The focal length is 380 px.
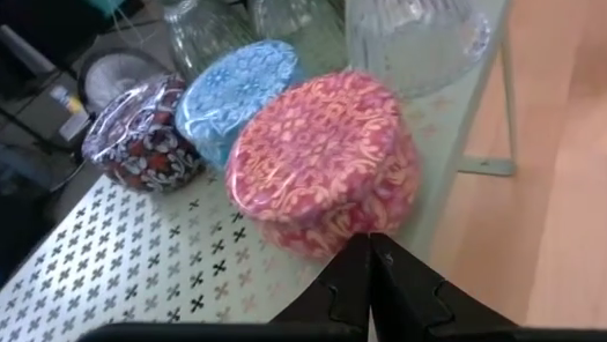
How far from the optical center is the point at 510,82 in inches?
8.64

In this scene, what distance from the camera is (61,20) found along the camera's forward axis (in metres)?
3.375

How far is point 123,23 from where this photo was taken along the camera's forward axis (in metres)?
3.843

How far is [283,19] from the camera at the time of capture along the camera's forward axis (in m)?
0.209

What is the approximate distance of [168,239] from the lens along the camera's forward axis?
0.612ft

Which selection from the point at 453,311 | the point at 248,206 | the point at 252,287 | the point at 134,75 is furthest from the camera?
the point at 134,75

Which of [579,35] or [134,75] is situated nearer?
[579,35]

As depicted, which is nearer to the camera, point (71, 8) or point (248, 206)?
point (248, 206)

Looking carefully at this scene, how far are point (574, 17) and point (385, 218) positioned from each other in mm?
372

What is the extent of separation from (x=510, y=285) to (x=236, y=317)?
181mm

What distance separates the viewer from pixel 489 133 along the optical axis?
0.308 m

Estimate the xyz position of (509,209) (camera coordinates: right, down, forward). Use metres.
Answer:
(0.149, 0.028, 0.259)

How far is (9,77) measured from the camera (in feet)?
10.359

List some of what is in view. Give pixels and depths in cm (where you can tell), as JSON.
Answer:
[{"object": "pink patterned holder", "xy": [323, 163], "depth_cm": 10.8}, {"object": "purple holder", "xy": [138, 140], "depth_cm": 18.0}, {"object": "mint-green mesh stand", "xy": [133, 284]}, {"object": "blue holder", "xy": [237, 88], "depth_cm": 16.5}, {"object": "clear glass holder", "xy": [409, 24]}]

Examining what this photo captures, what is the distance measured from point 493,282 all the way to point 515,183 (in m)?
0.082

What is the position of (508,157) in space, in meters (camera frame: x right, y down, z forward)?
(0.163, -0.011, 0.286)

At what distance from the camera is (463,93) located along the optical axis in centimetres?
15.8

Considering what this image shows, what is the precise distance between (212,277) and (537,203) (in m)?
0.225
